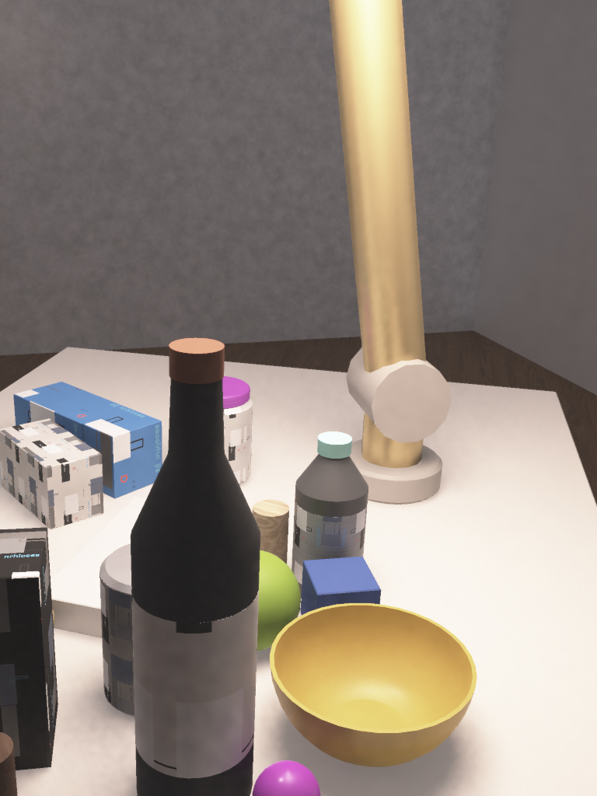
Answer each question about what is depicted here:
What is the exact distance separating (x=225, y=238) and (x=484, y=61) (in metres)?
1.588

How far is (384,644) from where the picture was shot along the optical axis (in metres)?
0.672

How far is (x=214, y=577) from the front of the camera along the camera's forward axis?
1.573 ft

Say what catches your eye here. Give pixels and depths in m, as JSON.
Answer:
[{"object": "box", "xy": [51, 473], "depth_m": 0.864}]

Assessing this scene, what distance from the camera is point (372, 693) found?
2.158ft

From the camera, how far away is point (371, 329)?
932 millimetres

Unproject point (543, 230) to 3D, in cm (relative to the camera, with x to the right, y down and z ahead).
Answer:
(118.2, -80.8, 417.7)

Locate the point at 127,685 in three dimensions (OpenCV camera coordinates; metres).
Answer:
(-0.122, 0.204, 0.617)

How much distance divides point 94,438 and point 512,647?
0.490 metres

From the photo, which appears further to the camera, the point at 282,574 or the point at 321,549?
the point at 321,549

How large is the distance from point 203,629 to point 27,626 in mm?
127

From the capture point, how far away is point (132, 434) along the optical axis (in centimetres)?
95.0

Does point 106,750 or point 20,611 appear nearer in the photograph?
point 20,611

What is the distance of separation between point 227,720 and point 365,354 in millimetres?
513

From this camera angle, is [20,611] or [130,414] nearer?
[20,611]

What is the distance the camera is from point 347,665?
2.192ft

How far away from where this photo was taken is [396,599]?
790 millimetres

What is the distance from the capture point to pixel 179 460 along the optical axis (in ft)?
1.572
